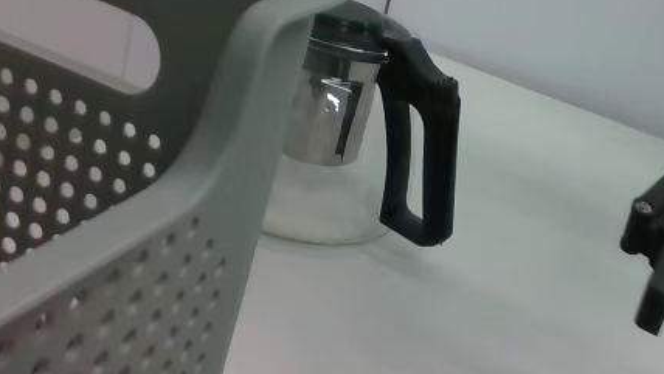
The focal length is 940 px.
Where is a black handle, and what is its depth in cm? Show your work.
Pixel: (410, 79)
Opposite edges: (419, 40), (421, 245)
Size in the image = sqrt((421 - 419)**2 + (245 - 40)**2) = 205 px
Real size ~ 10.9 cm
Distance = focal length * real size / size in the image = 940 * 10.9 / 205 = 50.0 cm
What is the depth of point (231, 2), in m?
0.282
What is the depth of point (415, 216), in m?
0.514
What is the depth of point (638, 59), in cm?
87.7
